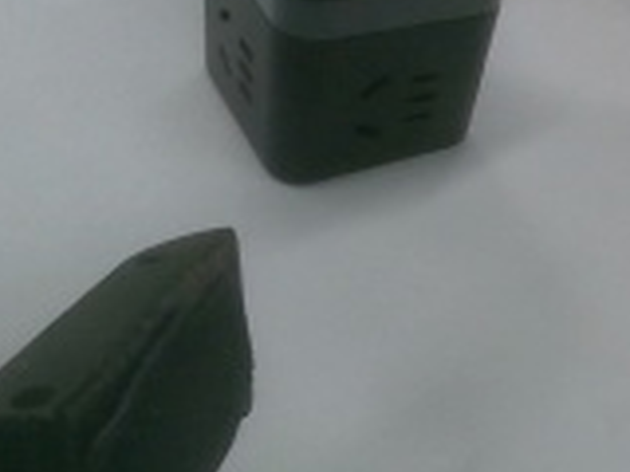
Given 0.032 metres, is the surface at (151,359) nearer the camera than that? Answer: no
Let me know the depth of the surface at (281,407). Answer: 0.179 metres
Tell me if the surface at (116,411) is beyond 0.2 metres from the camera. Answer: no
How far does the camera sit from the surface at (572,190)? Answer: 0.228 metres
